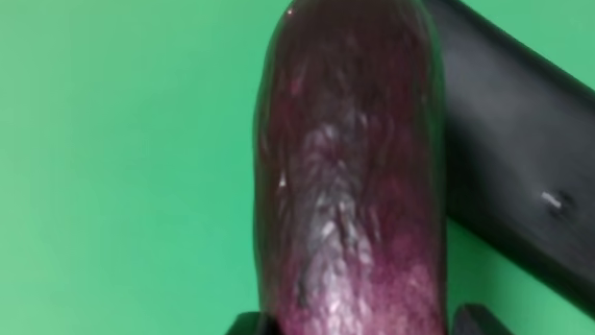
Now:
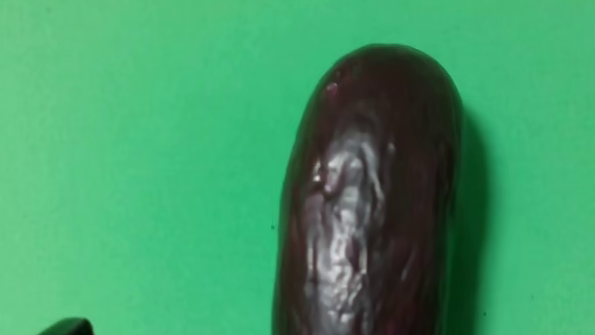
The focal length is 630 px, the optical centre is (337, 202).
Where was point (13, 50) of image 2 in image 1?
out of view
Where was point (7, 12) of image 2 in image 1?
out of view
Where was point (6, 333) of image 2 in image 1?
out of view
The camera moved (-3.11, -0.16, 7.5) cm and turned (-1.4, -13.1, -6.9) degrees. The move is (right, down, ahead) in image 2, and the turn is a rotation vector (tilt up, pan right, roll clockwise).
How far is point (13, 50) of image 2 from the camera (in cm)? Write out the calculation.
Same point in image 1: out of view, so can't triangulate
Depth ~ 17.4 cm
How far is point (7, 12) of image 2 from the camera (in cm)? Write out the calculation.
Same point in image 1: out of view, so can't triangulate
Depth ~ 17.6 cm
